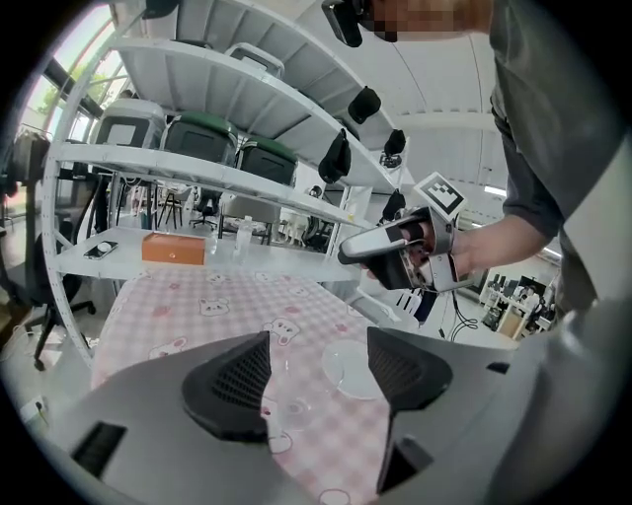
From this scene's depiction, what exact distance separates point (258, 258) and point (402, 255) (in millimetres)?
764

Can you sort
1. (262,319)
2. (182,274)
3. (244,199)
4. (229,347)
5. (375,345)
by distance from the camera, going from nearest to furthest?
(229,347)
(375,345)
(262,319)
(182,274)
(244,199)

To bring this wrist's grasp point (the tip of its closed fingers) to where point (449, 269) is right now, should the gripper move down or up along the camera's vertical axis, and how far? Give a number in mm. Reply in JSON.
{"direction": "up", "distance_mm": 35}

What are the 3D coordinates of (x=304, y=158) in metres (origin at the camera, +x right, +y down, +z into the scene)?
(-0.125, -0.844, 1.150)

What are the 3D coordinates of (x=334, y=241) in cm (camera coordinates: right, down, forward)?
(18.1, -17.1, 175.9)

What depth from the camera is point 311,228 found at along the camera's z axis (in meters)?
2.089

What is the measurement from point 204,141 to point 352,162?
89.8 cm

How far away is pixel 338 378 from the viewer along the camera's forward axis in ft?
0.769

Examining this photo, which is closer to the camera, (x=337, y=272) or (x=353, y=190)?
(x=337, y=272)

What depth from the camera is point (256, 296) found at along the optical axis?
0.441 meters

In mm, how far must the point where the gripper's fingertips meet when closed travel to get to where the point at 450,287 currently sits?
167

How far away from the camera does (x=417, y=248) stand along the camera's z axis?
0.602 feet

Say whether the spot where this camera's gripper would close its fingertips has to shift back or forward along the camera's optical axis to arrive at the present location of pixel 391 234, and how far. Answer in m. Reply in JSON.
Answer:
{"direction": "forward", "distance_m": 0.056}

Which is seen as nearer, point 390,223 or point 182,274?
point 390,223

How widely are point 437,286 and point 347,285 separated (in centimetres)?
106.2

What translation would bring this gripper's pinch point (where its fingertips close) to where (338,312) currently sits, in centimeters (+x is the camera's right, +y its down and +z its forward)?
(5.6, 13.9, 37.2)

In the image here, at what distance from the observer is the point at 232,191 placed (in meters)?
0.919

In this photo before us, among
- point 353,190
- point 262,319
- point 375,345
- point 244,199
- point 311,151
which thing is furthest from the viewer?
point 353,190

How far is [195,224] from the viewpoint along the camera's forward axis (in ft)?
9.083

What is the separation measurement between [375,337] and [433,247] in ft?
0.486

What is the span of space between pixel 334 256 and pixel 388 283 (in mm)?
1525

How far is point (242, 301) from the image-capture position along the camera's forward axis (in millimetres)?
394

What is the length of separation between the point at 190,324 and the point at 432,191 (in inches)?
19.40

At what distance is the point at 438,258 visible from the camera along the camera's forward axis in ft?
0.529

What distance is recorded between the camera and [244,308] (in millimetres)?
367

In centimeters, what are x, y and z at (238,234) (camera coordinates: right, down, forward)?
(-35.2, -9.3, 60.0)

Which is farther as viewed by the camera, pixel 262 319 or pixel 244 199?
pixel 244 199
